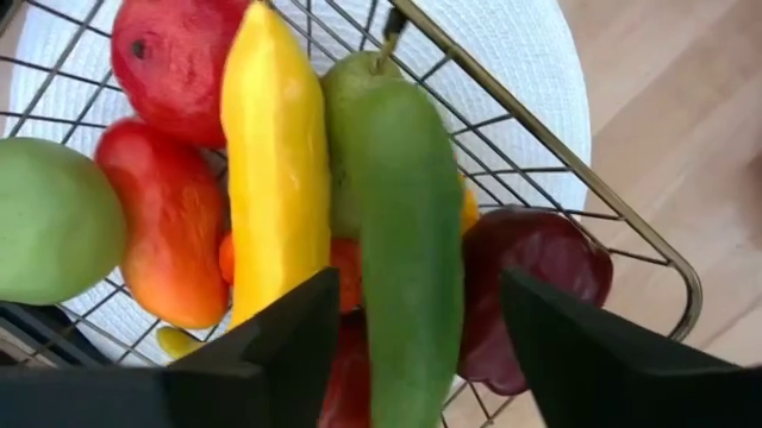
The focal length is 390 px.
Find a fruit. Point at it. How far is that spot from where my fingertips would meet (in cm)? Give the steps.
Where the fingertips would meet: pixel (419, 284), depth ≈ 11.0 cm
Fruit: pixel (62, 218), depth ≈ 15.1 cm
Ahead = object depth − fingertip depth = 15.1 − 11.0 = 4.1 cm
Right of the fingertips ≈ -13.7 cm
Down from the fingertips ≈ -1.9 cm
Total distance = √(ahead² + right² + down²) = √(4.1² + (-13.7)² + (-1.9)²) = 14.4 cm
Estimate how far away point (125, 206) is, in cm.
18.4
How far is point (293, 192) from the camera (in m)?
0.130
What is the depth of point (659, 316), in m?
0.288
